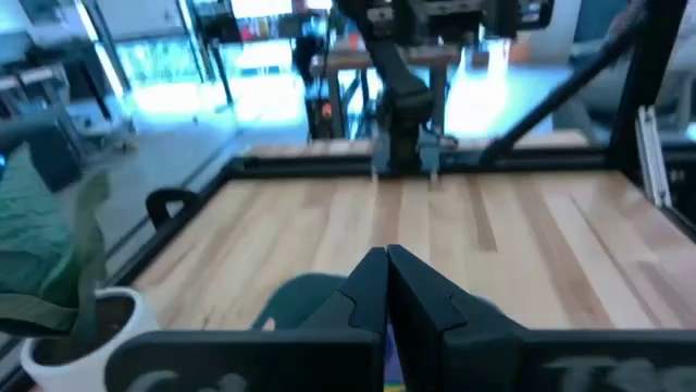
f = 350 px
Operator: Estimate the camera's range to the point at (110, 69). Round it.
Robot: The photo places the point at (110, 69) at a depth of 4.0 meters.
Operator: Estimate the camera's range to the point at (121, 92). Round it.
Robot: The photo places the point at (121, 92) at a depth of 4.1 meters.
Operator: Estimate the camera's range to the point at (131, 160). Round it.
Robot: The photo places the point at (131, 160) at a depth of 3.4 meters.
